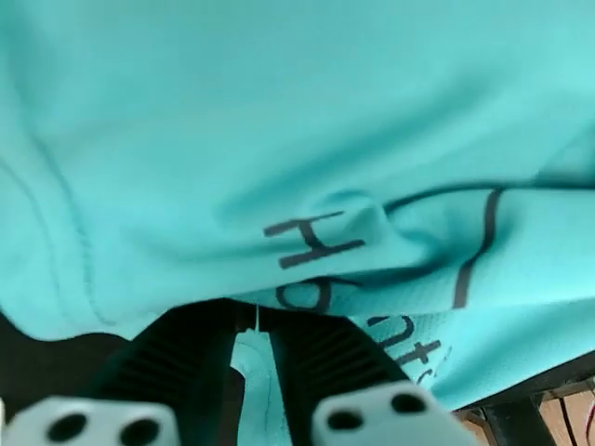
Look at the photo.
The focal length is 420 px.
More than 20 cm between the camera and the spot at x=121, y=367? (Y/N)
N

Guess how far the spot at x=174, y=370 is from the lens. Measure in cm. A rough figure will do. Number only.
9

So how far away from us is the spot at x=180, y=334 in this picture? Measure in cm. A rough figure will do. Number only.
10

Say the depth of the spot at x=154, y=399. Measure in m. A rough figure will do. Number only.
0.08

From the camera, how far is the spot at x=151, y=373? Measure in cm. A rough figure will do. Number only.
9

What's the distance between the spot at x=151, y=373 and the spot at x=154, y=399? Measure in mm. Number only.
7

